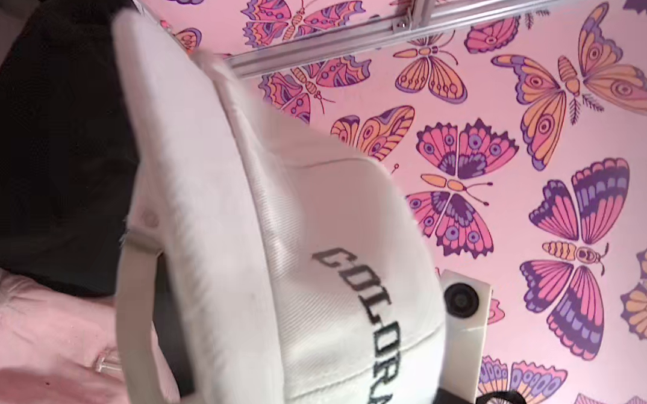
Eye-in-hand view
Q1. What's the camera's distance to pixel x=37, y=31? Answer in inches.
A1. About 8.2 inches

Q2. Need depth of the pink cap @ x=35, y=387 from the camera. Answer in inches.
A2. About 9.2 inches

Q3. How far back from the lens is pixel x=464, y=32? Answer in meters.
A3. About 0.787 meters

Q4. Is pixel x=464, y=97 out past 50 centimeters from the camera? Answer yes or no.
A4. Yes

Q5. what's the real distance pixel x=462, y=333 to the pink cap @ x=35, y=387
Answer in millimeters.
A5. About 277 millimeters

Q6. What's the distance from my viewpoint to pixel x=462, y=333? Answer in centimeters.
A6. About 27.3 centimeters

